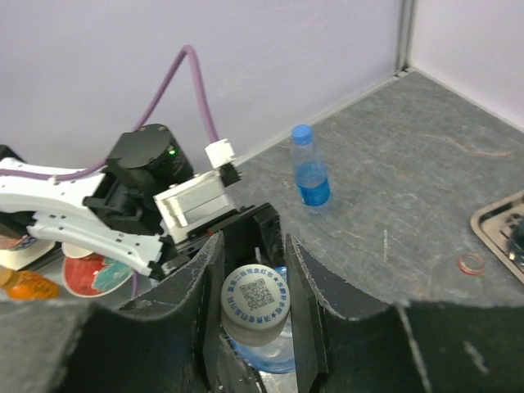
Which should be considered closer to the gripper's fingertips, the blue cap at (300, 134) or the white cap at (255, 302)? The white cap
In the photo, does the bottle at (312, 182) need to be moved right or left to come in line with the stationary gripper? Left
Does the bottle at (312, 182) have to move farther from or closer to the camera to get to the white cap at (255, 302)? Closer
On the screen, which way vertically is the bottle at (312, 182) from the white cap at (255, 302)? Up or down? Up
